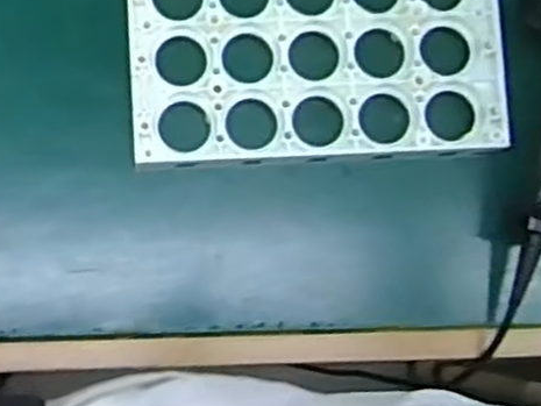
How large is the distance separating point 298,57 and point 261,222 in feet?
0.367

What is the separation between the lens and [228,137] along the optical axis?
1.809 ft

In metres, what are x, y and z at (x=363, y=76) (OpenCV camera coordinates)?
(0.058, -0.079, 0.562)

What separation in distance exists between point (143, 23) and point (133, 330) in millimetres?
194

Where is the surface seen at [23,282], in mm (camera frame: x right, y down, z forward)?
(-157, 50, 544)

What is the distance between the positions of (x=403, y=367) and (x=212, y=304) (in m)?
0.133

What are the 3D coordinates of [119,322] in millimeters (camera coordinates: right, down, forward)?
(-96, 76, 546)

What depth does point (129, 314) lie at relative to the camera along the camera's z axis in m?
0.548

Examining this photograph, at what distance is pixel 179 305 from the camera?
1.817 feet

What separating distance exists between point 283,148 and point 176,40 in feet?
0.321

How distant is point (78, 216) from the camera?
54.6cm

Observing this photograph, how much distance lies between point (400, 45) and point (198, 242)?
18.2 cm

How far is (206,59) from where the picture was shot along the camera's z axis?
21.82 inches

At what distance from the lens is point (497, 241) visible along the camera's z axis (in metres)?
0.585

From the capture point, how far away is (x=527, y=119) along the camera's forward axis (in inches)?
22.34

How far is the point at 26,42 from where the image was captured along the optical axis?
1.823 feet

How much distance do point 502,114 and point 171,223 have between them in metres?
0.218

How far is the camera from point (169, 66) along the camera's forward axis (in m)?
0.551
